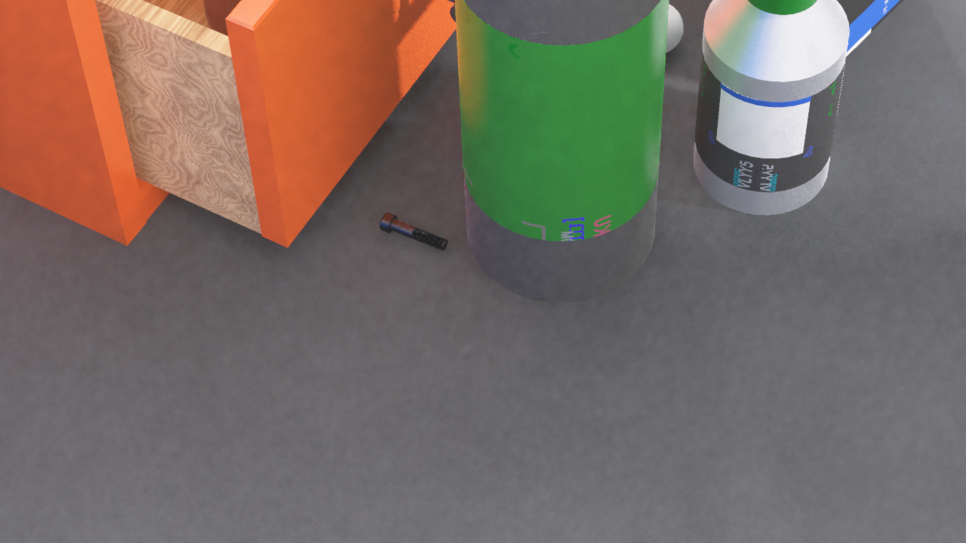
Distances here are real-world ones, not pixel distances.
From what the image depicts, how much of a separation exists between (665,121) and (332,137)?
14.7 cm

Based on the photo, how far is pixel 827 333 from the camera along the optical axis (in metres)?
0.881

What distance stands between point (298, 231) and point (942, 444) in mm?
262

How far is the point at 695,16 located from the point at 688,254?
0.423ft

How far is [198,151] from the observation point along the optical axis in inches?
34.54

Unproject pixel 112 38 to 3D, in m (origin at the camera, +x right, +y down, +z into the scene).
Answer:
(-0.138, -0.087, 0.848)

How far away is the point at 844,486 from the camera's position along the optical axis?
840mm

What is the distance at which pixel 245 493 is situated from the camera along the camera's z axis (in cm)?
84.4

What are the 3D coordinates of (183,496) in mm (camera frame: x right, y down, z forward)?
(-112, 84, 844)

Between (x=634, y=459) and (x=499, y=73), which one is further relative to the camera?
(x=634, y=459)

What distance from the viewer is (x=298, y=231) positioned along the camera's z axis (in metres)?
0.896

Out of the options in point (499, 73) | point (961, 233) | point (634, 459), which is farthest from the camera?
point (961, 233)

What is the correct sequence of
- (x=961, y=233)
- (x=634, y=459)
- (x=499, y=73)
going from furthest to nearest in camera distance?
(x=961, y=233)
(x=634, y=459)
(x=499, y=73)

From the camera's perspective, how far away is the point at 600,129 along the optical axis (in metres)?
0.811

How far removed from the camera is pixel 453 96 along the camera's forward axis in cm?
95.8

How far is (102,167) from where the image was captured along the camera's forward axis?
87.7cm

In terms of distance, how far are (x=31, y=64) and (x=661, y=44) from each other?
0.235 m

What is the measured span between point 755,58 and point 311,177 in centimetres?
17.8

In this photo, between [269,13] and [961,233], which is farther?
[961,233]

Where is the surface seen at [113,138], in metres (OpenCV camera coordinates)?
(-0.141, -0.051, 0.869)

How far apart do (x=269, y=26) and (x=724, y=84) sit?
18.0cm

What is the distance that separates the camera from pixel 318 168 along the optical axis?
2.914ft
